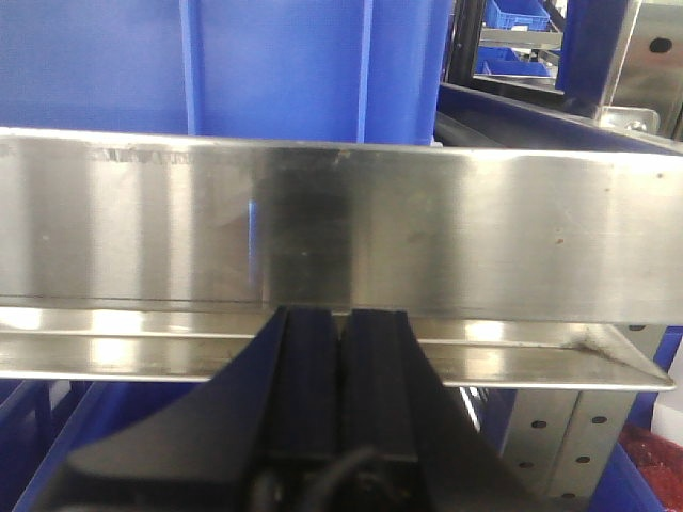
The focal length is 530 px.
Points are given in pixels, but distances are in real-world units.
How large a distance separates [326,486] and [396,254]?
0.436ft

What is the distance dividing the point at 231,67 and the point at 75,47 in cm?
5.5

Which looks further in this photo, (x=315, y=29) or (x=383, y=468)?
(x=315, y=29)

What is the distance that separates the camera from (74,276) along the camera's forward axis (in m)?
0.195

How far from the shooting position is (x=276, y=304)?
0.648 feet

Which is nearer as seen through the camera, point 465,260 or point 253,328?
point 465,260

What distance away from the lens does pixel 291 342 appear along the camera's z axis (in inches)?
4.05

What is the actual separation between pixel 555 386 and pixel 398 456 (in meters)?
0.178

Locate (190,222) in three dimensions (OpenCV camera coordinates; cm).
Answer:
(-5.0, -0.4, 18.9)

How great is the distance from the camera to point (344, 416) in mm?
81

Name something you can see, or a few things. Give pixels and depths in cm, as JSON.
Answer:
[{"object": "twin steel shelf", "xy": [321, 236], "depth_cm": 18.9}]

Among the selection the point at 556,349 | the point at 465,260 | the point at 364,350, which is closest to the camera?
the point at 364,350

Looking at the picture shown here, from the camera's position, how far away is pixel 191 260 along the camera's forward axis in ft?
0.636

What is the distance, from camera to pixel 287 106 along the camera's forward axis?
195 mm

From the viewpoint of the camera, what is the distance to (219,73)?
0.616ft

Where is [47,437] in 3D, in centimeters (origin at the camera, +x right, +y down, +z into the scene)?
(-37.1, 27.1, 69.9)

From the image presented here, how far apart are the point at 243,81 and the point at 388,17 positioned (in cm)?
5.5

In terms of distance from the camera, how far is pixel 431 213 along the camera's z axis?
0.632 ft
